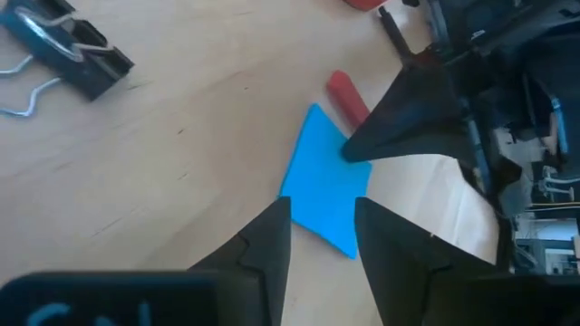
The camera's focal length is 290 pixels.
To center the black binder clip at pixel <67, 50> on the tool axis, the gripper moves 82 millimeters left and 56 millimeters up.
